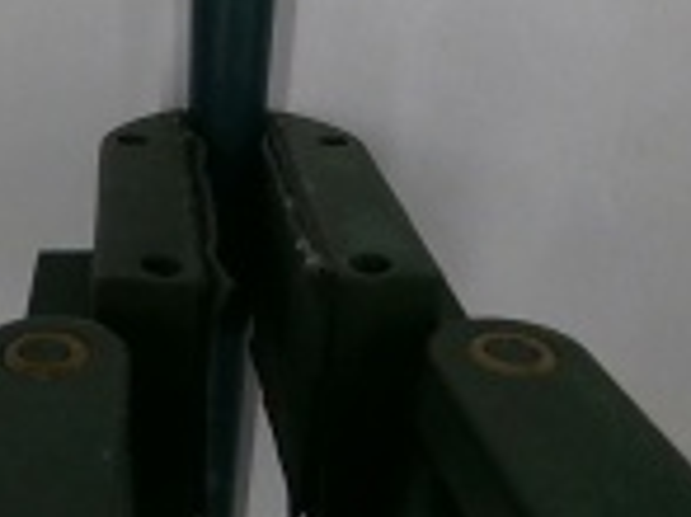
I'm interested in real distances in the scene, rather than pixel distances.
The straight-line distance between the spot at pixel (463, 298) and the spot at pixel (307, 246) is 38 mm.
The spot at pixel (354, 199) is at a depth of 84 mm.
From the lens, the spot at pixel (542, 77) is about 104 mm away.
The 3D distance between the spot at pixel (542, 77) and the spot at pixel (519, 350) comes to 38 mm.
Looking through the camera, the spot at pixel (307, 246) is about 79 mm away.
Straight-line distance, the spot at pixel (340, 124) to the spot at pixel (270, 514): 44 mm.
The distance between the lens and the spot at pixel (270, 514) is 115 mm.
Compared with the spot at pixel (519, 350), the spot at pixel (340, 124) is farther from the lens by 26 mm.
